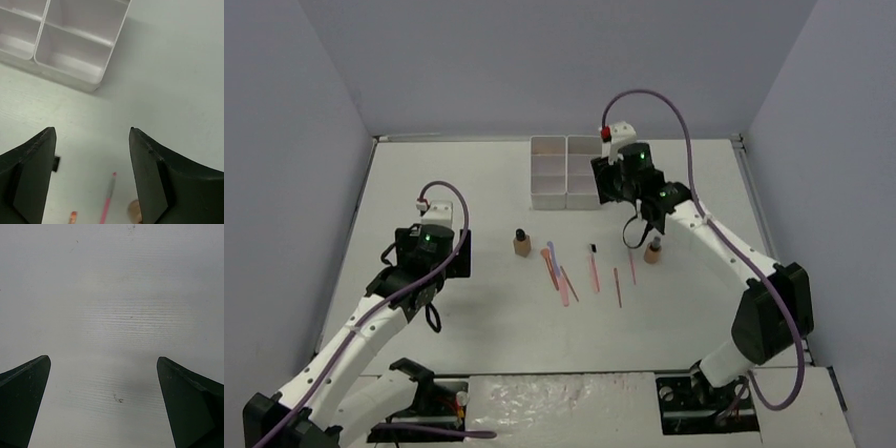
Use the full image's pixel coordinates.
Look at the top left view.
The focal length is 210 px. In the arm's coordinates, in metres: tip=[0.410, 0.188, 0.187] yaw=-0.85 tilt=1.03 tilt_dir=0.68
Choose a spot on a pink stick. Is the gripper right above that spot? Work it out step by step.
Pink stick: at (107, 205)
Going straight down, the gripper lands at: (86, 136)
Gap right in the image ≈ 0.031 m
Gap up in the image ≈ -0.106 m
Image right, in the arm's axes = (cos(yaw), sin(yaw)) = (cos(-0.85), sin(-0.85)) = (0.660, -0.751)
Image up, in the arm's axes = (-sin(yaw), cos(yaw)) = (0.751, 0.660)
Move = gap right × image right + gap up × image up = 0.031 × (0.660, -0.751) + (-0.106) × (0.751, 0.660) = (-0.059, -0.093) m
Goal = tip + move = (0.410, 0.188) + (-0.059, -0.093) = (0.351, 0.095) m
Distance to move = √((-0.059)² + (-0.093)²) = 0.110 m
Lined up (within 0.02 m)? 0.110 ≥ 0.02, so no
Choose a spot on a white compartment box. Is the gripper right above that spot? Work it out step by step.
White compartment box: at (50, 22)
Going straight down, the gripper lands at: (86, 136)
Gap right in the image ≈ -0.050 m
Gap up in the image ≈ 0.151 m
Image right, in the arm's axes = (cos(yaw), sin(yaw)) = (cos(-0.85), sin(-0.85)) = (0.660, -0.751)
Image up, in the arm's axes = (-sin(yaw), cos(yaw)) = (0.751, 0.660)
Move = gap right × image right + gap up × image up = -0.050 × (0.660, -0.751) + 0.151 × (0.751, 0.660) = (0.080, 0.137) m
Goal = tip + move = (0.410, 0.188) + (0.080, 0.137) = (0.490, 0.325) m
Distance to move = √(0.080² + 0.137²) = 0.159 m
Lined up (within 0.02 m)? 0.159 ≥ 0.02, so no
